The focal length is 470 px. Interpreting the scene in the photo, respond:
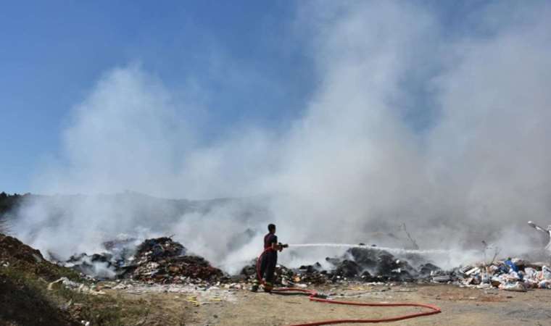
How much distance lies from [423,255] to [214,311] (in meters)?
10.9

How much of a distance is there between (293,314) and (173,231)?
1584 cm

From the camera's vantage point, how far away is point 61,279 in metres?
8.91

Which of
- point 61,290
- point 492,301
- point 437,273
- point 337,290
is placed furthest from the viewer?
point 437,273

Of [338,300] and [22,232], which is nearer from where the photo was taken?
[338,300]

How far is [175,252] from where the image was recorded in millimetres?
16344

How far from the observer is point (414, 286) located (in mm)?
12672

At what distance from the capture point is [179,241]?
2091 cm

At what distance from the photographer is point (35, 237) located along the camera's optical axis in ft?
67.5

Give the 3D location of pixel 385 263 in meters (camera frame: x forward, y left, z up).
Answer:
(15.31, -3.62, -3.31)

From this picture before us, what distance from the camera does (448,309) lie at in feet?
29.0

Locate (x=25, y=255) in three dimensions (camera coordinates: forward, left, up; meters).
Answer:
(9.78, 5.25, -1.94)

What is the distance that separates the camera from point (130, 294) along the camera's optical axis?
1018 centimetres

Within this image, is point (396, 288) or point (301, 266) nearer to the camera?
point (396, 288)

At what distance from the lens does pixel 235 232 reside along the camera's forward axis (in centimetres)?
2241

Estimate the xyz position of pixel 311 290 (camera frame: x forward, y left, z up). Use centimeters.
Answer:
(1170, -90, -320)

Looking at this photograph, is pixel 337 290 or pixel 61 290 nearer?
pixel 61 290

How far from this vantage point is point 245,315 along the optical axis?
8.34 metres

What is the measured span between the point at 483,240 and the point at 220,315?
14302mm

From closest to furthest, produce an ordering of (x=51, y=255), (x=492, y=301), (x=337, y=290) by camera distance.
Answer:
(x=492, y=301) < (x=337, y=290) < (x=51, y=255)

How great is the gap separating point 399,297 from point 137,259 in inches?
353

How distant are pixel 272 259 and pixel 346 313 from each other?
3207mm

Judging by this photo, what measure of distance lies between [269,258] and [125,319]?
4924mm
